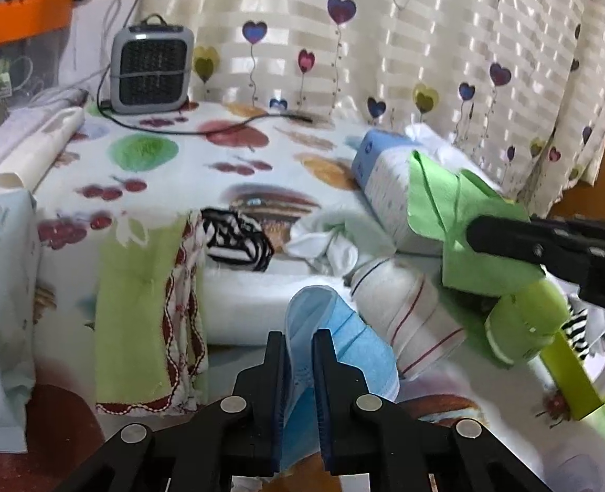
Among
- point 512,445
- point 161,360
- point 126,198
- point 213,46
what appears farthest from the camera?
point 213,46

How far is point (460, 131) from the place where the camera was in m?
0.721

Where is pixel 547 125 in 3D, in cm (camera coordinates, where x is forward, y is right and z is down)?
(75.7, 77.9, -39.0)

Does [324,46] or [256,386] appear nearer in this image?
[256,386]

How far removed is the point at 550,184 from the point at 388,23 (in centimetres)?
75.4

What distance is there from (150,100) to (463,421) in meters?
0.488

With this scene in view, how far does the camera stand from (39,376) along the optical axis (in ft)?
0.409

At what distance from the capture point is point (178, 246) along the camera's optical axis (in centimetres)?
15.7

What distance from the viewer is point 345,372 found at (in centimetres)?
9.3

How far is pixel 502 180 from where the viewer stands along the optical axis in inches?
34.35

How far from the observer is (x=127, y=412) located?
10.8 centimetres

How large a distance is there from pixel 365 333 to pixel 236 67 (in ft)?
1.872

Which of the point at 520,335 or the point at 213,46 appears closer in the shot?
the point at 520,335

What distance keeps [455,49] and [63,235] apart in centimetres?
79.1

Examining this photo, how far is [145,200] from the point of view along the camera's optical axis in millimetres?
258

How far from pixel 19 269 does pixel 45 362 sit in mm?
55

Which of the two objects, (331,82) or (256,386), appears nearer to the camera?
(256,386)

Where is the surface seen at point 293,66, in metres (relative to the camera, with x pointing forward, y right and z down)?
(0.569, -0.016, -0.353)

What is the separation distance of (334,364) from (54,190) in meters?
0.299

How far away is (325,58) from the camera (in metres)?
0.594

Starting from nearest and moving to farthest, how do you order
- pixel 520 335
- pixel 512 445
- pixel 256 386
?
pixel 256 386, pixel 512 445, pixel 520 335

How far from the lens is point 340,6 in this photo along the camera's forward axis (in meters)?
0.531

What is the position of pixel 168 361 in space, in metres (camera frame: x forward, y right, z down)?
(0.120, -0.056, 0.048)
